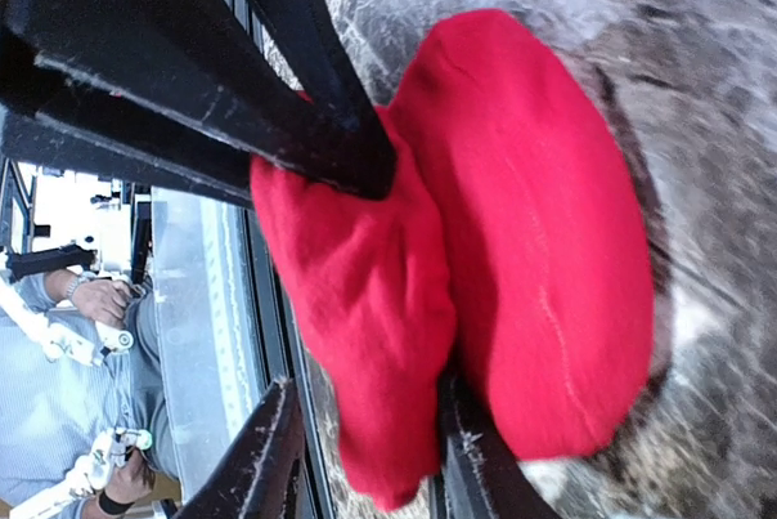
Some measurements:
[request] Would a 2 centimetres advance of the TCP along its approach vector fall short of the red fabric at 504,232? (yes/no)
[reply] no
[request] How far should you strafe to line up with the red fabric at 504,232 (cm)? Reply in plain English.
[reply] My estimate is 2.2 centimetres to the right.
